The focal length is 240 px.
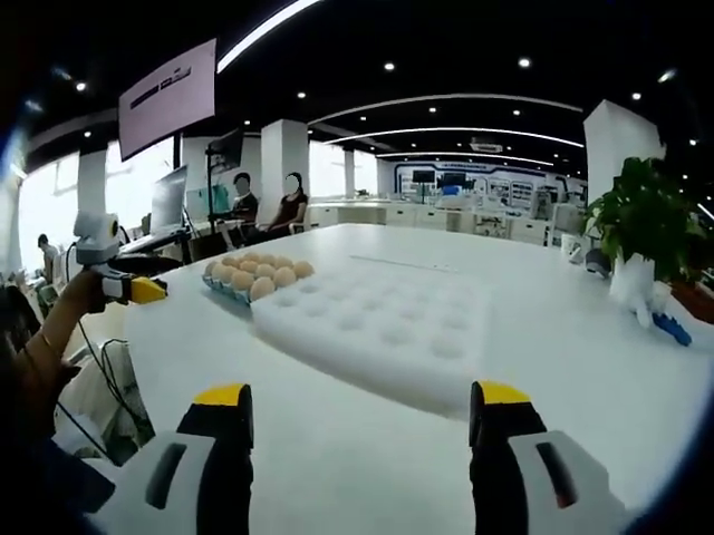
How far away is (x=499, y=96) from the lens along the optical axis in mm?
2421

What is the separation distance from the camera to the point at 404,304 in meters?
0.303

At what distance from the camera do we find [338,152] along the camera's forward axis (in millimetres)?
5926

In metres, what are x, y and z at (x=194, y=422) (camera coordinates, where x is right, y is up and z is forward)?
(-0.064, -0.057, 0.060)

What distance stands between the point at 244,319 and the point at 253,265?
0.423ft

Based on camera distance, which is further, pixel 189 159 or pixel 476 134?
pixel 476 134

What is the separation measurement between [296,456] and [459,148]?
7241 mm

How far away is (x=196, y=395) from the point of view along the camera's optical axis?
17.5cm

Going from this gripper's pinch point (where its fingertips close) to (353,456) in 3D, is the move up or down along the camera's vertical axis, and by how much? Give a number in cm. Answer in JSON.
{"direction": "down", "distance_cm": 7.9}

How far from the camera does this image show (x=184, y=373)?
0.199 m

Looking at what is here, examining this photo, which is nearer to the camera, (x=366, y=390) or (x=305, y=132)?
(x=366, y=390)

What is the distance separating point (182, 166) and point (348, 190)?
5849 mm

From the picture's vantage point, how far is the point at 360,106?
3.720 metres

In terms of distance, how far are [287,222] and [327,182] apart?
3833 mm

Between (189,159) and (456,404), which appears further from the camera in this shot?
(189,159)

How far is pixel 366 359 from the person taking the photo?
0.214 m

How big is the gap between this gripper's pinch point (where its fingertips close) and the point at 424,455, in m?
0.087

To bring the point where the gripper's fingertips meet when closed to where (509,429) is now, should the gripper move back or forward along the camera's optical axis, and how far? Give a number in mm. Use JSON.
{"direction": "back", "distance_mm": 76}

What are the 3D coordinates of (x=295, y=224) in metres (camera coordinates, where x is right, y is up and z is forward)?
(-0.733, 0.579, 2.506)

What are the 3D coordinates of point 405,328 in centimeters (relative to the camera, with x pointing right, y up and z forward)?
(4.8, -5.6, 24.8)

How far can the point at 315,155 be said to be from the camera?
5.557 meters

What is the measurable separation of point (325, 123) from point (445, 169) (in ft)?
11.638

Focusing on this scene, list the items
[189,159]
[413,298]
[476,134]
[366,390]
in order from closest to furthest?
[366,390], [413,298], [189,159], [476,134]

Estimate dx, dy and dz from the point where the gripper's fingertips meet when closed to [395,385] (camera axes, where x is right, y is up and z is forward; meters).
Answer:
(0.021, -0.048, 0.077)

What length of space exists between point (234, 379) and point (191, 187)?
16.787 ft

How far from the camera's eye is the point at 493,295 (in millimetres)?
394

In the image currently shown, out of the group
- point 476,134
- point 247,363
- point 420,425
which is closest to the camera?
point 420,425
